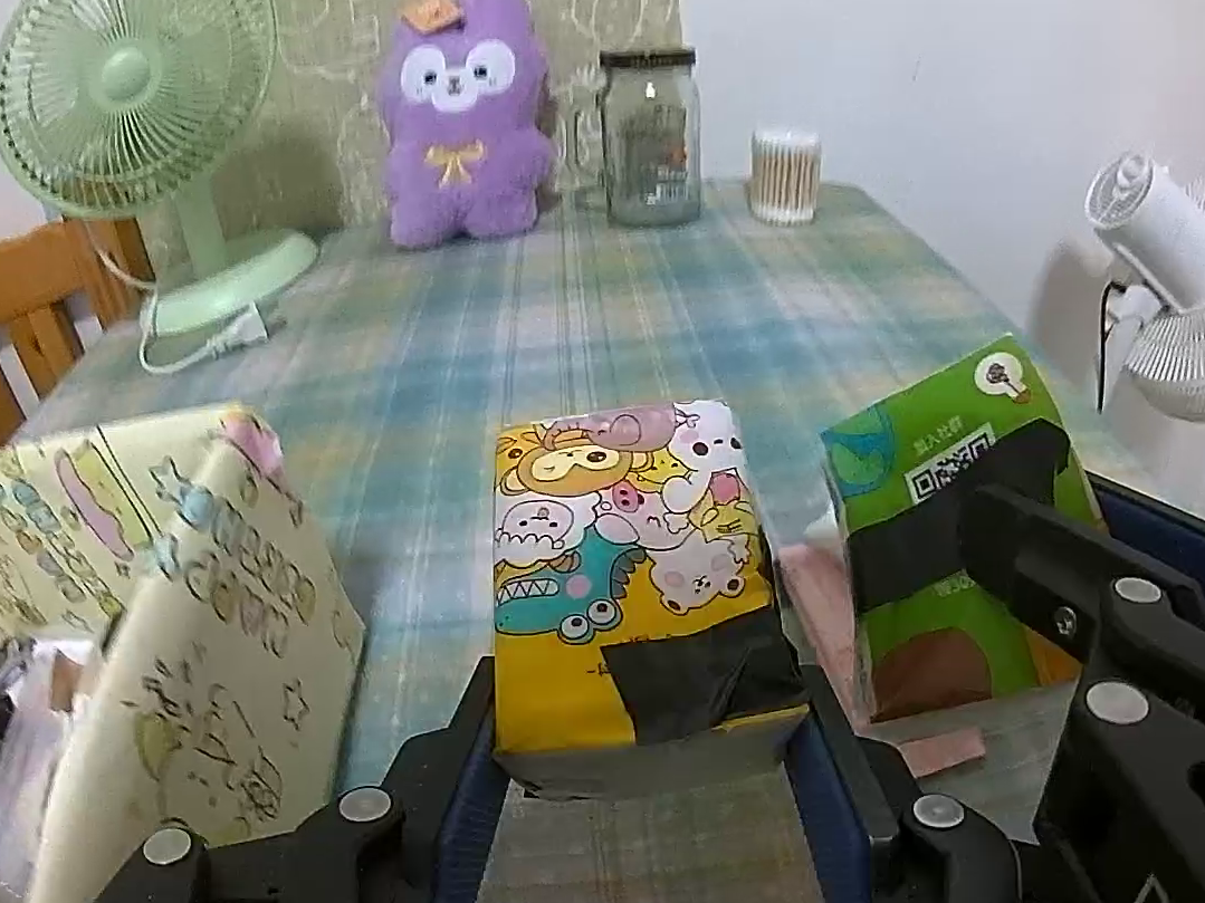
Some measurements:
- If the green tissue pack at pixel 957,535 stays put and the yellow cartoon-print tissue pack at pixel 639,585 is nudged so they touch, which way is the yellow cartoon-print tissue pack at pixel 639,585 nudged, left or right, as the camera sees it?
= right
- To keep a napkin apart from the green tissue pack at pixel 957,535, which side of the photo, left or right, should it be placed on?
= left
